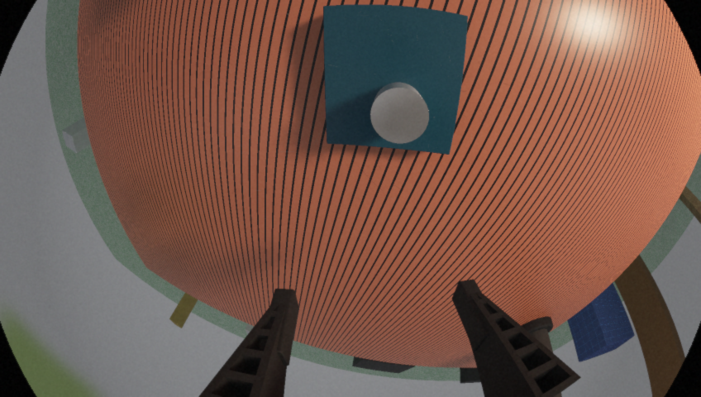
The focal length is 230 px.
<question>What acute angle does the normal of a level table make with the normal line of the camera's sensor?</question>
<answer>37 degrees</answer>
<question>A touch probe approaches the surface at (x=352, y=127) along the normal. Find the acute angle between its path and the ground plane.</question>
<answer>90 degrees</answer>
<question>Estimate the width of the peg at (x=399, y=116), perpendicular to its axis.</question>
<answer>30 mm</answer>
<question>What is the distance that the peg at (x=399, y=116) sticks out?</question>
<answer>24 mm</answer>
